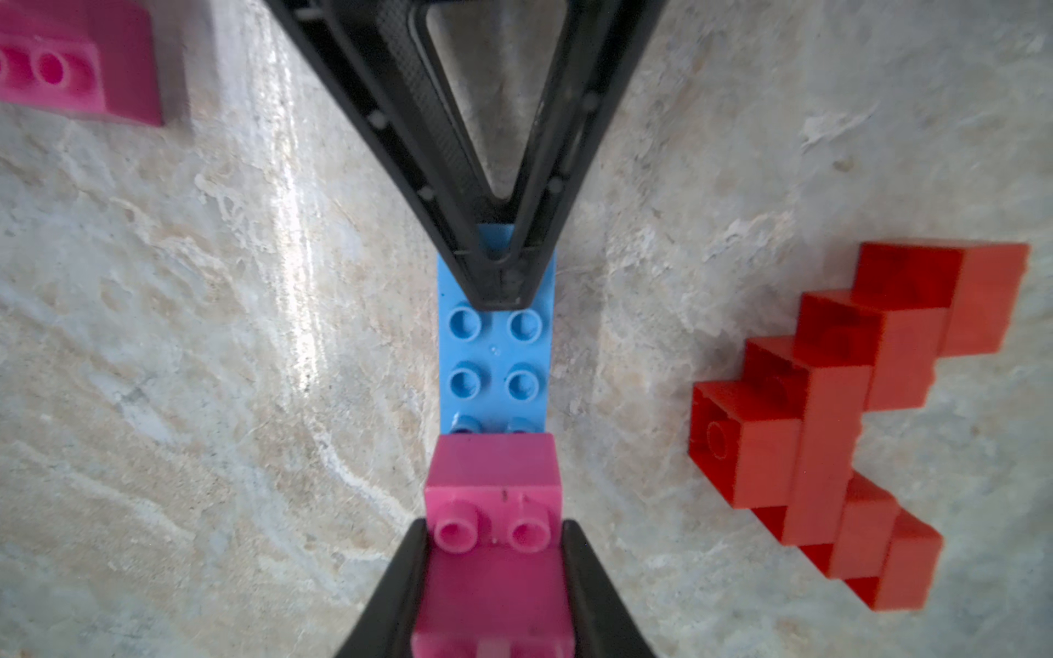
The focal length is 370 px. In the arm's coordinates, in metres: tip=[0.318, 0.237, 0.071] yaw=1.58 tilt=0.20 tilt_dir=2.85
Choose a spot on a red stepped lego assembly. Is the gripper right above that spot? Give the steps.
Red stepped lego assembly: pixel (826, 410)
Where the gripper would land: (506, 540)
Error right in the picture ≈ 0.104 m
Error up in the picture ≈ 0.020 m
Picture right, in the arm's axes = (cos(yaw), sin(yaw)) = (cos(1.58), sin(1.58)) = (-0.009, 1.000)
Picture up, in the arm's axes = (-sin(yaw), cos(yaw)) = (-1.000, -0.009)
Move = error right × picture right + error up × picture up = 0.104 × (-0.009, 1.000) + 0.020 × (-1.000, -0.009) = (-0.021, 0.104) m
New position = tip + move = (0.318, 0.237) + (-0.021, 0.104) = (0.297, 0.341) m
Length of the move = √((-0.021)² + 0.104²) = 0.106 m
Lined up (within 0.02 m)? 0.106 ≥ 0.02, so no
